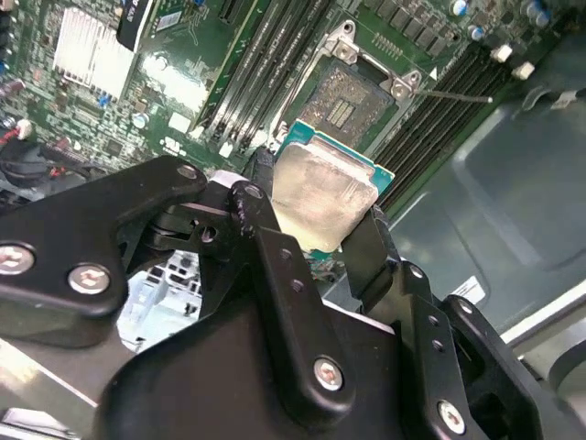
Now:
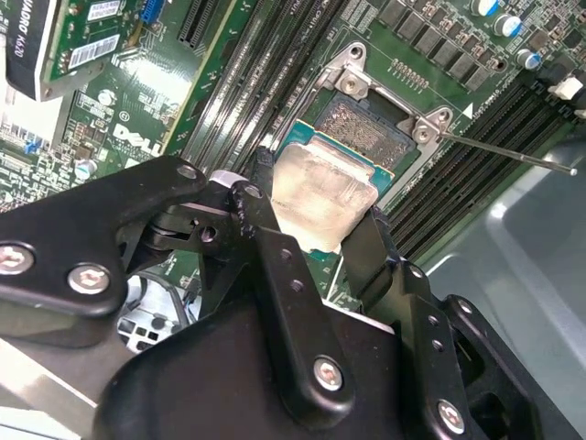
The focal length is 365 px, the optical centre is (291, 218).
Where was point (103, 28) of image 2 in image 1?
[176, 5]
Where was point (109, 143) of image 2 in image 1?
[160, 99]
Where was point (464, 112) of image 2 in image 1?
[430, 74]
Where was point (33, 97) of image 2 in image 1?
[132, 50]
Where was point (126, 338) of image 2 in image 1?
[161, 271]
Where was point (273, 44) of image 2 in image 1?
[287, 22]
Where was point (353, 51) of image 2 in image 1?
[346, 27]
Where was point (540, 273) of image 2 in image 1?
[486, 193]
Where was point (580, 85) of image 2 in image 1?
[510, 50]
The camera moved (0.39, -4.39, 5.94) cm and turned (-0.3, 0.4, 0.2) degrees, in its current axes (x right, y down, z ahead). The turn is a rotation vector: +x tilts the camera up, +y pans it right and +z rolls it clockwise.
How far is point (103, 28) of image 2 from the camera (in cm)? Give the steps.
Match in image 1: (176, 5)
Lens distortion: small
With the camera's turn undone = (176, 5) rotated by (0.3, -0.4, -0.2) degrees = (172, 2)
Disparity in x = 172 - 103 = 69 px
Pixels from centre = 172 - 291 = -119 px
Depth = (focal length * move right - pixels from centre * move ahead) / disparity = (365 * 0.39 - (-119) * 5.94) / 69 = (142.35 - (-706.86)) / 69 = 849.21 / 69 = 12.3 cm
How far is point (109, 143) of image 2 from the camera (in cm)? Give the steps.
Match in image 1: (160, 99)
Lens distortion: small
With the camera's turn undone = (160, 99) rotated by (0.3, -0.4, -0.2) degrees = (156, 97)
Disparity in x = 156 - 109 = 47 px
Pixels from centre = 156 - 291 = -135 px
Depth = (focal length * move right - pixels from centre * move ahead) / disparity = (365 * 0.39 - (-135) * 5.94) / 47 = (142.35 - (-801.9)) / 47 = 944.25 / 47 = 20.1 cm
